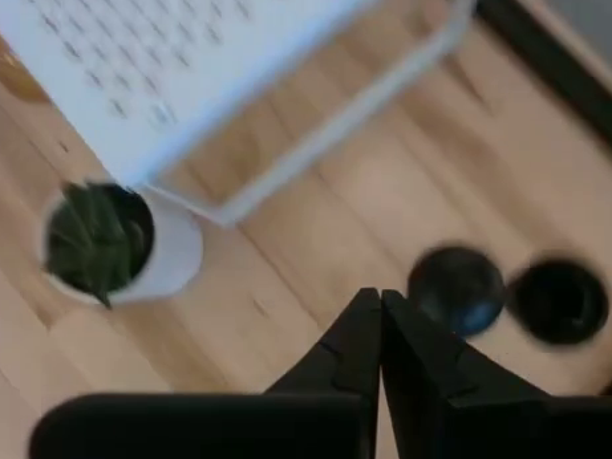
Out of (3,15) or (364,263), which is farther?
(364,263)

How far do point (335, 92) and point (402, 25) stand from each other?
2.98 inches

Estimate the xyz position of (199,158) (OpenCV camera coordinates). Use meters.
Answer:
(-0.079, -0.054, 0.333)

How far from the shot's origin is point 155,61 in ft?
0.561

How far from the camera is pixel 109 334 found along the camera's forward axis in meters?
0.323

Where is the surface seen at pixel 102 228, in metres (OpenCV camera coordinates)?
(-0.111, 0.000, 0.246)

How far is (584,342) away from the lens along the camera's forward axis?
286mm

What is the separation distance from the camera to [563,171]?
303mm

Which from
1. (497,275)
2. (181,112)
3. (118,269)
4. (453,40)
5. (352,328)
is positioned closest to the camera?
(352,328)

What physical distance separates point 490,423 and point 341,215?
0.900 ft

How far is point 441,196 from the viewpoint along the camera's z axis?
1.017ft

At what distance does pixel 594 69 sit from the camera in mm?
300

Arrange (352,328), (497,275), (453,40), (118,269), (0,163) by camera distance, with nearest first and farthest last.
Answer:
1. (352,328)
2. (118,269)
3. (497,275)
4. (453,40)
5. (0,163)

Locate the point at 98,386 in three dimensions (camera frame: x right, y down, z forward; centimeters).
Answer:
(-14.8, 11.3, 31.9)

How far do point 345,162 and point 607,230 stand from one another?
0.197 meters

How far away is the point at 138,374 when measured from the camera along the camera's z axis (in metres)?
0.317

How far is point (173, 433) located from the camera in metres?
0.036

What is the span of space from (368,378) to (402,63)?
310 mm

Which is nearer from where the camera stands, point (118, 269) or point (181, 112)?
point (181, 112)

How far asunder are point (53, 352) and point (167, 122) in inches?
9.52

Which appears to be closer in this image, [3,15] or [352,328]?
[352,328]

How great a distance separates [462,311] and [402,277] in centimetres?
4.7

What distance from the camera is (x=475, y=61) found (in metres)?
0.320
